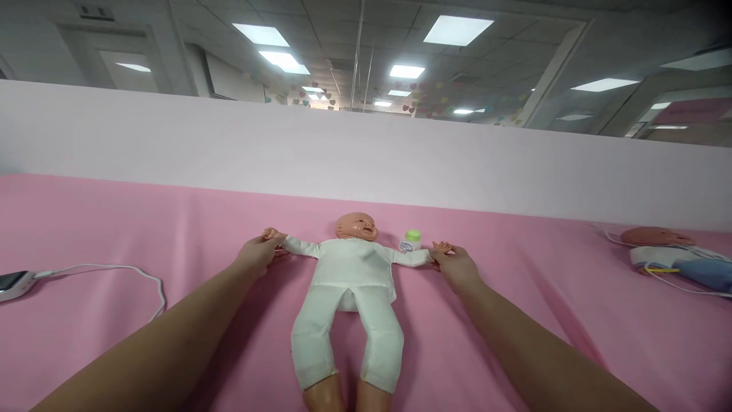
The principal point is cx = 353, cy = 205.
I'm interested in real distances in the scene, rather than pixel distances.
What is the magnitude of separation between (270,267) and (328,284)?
0.187 metres

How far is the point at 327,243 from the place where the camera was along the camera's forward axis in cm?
46.3

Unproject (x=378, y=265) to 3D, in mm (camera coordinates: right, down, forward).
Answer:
(55, 174, 399)

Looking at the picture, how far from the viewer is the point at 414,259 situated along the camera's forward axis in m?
0.453

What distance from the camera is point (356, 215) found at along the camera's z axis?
0.516 m

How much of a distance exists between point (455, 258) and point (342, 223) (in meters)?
0.286

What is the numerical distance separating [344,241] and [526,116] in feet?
8.859

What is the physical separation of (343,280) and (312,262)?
0.145m

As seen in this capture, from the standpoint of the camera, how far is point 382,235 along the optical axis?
0.611 meters

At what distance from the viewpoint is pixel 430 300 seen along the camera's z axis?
14.72 inches

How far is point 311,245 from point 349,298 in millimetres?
200

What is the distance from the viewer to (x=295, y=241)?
0.464 metres

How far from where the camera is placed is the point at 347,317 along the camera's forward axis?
13.09 inches

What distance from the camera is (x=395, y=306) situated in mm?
359

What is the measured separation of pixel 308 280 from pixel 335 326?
12.6 cm

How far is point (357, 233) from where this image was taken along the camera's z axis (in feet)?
1.537

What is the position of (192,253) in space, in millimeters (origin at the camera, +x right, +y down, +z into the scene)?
(-410, 161, 465)

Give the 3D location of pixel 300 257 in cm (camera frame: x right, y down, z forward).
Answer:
(-14.0, 18.2, 47.8)
